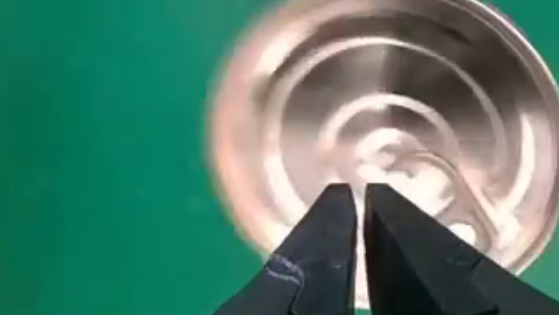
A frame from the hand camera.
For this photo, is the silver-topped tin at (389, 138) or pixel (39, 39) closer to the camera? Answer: silver-topped tin at (389, 138)
